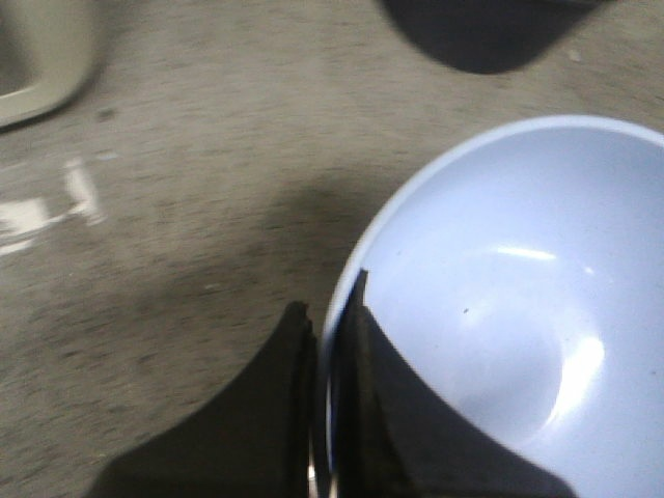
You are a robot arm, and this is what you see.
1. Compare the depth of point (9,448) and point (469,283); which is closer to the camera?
point (469,283)
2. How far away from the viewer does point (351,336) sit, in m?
0.106m
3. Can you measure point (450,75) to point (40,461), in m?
0.318m
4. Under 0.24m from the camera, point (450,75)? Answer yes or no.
no
